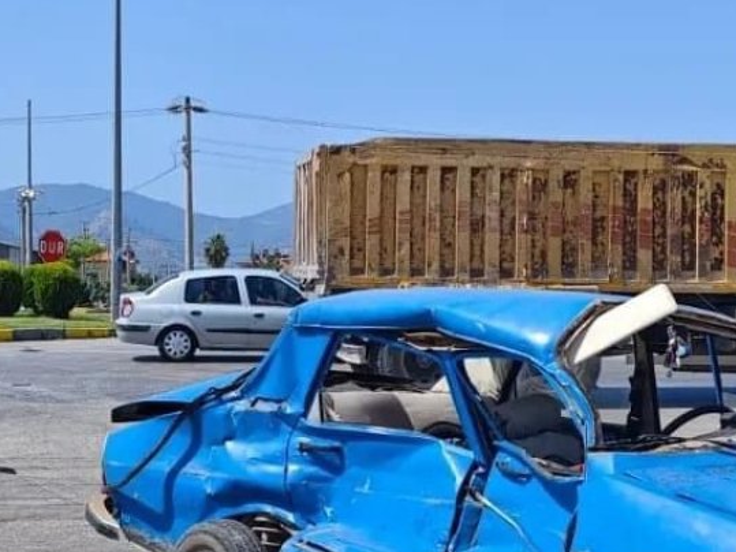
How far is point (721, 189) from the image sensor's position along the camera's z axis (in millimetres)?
18991

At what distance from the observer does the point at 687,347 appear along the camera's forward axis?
609 cm

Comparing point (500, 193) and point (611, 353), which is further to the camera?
point (500, 193)

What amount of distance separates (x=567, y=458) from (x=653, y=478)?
48 centimetres

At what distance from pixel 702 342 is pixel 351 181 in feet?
40.6

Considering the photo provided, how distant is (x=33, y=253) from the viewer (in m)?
68.1

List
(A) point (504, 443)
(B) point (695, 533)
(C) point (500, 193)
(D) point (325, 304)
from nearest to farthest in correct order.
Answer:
(B) point (695, 533), (A) point (504, 443), (D) point (325, 304), (C) point (500, 193)

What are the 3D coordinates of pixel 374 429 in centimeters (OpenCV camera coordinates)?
(2, 58, 562)

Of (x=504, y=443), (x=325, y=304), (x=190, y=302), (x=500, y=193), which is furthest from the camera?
(x=190, y=302)

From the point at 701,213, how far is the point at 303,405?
45.3 ft

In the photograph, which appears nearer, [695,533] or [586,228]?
[695,533]

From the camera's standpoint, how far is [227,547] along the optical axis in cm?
579

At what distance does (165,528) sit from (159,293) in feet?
53.6

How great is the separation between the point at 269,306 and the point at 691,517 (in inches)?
726

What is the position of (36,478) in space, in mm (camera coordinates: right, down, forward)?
(-2448, 1497, 10872)

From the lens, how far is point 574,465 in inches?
199

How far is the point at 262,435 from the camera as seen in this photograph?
19.9 ft

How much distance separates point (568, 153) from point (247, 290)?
6229mm

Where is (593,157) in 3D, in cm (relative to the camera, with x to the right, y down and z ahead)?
(278, -146, 1861)

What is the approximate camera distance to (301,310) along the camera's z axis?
238 inches

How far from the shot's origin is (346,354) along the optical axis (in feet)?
20.7

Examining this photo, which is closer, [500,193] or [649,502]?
[649,502]

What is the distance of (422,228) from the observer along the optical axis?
18366mm
